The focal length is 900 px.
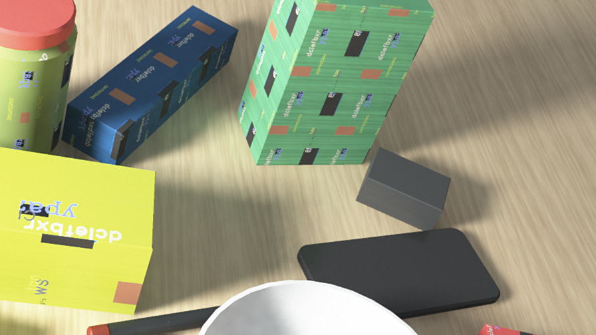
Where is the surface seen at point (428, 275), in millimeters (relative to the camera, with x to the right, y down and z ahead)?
(104, 86, 719)

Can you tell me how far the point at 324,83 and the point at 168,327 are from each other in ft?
0.76

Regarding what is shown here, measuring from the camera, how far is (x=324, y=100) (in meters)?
0.73

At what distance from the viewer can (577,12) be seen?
115.3 cm

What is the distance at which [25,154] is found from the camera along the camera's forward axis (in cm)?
59.5

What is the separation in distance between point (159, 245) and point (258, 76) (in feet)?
0.57

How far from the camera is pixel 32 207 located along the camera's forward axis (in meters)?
0.56

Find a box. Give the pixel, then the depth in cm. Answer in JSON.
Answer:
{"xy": [328, 78], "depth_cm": 71.2}

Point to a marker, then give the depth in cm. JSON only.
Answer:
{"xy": [155, 324], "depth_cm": 60.2}

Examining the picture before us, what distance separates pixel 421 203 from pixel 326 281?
0.392ft

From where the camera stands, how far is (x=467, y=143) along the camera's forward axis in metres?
0.88

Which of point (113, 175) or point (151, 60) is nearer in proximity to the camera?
point (113, 175)

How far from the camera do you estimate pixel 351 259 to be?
70.5cm

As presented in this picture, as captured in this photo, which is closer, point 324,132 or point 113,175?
point 113,175

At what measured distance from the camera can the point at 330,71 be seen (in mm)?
707

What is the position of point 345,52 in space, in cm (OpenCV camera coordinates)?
(3.7, -8.9, 69.7)

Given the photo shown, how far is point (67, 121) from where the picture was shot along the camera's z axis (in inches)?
27.57

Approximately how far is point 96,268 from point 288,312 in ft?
0.43

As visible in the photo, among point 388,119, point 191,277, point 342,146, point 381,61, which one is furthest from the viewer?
point 388,119
